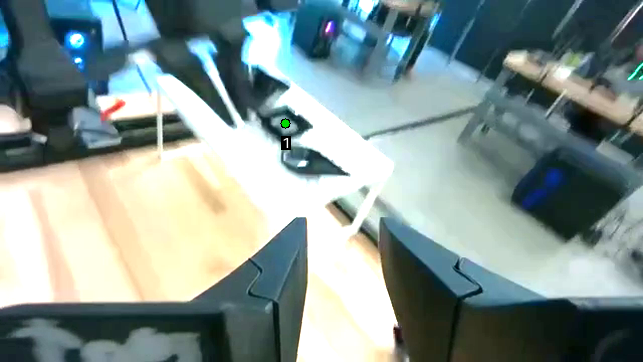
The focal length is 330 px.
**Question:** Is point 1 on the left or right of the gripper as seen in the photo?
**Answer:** left

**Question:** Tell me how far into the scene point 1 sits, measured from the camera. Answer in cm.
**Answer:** about 47.3 cm

